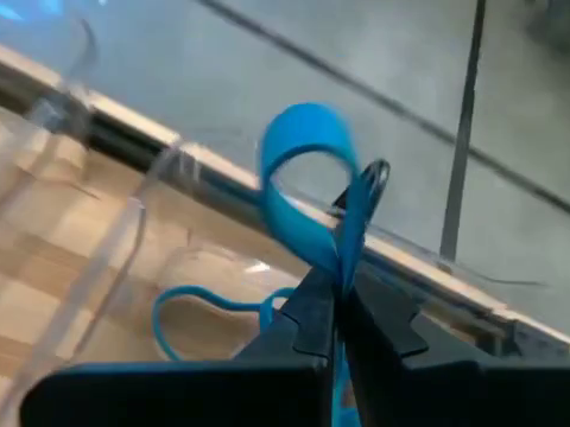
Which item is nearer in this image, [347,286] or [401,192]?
[347,286]

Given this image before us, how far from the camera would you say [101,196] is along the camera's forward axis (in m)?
0.26

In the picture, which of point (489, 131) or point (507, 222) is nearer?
point (507, 222)

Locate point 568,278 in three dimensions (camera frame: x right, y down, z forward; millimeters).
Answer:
(1275, 291, 1653)

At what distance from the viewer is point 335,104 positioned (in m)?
1.65

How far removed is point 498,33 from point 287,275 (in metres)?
2.84

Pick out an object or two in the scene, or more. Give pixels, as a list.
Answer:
- loop run together (348,242)
- blue rubber band (301,141)

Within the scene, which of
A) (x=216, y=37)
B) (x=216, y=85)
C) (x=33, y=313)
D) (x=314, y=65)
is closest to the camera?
(x=33, y=313)

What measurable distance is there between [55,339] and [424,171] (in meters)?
1.62

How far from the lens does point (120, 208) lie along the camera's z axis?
26.0cm

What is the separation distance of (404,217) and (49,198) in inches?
54.62

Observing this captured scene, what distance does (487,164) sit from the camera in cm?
181.4

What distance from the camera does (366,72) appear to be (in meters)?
1.81

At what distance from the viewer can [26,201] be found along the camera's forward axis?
0.798 ft

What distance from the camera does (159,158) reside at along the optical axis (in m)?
0.28

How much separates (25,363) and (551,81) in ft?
9.94

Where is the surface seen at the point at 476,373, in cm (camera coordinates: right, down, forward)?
(1.9, 1.5, 3.6)

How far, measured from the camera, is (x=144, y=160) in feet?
0.90
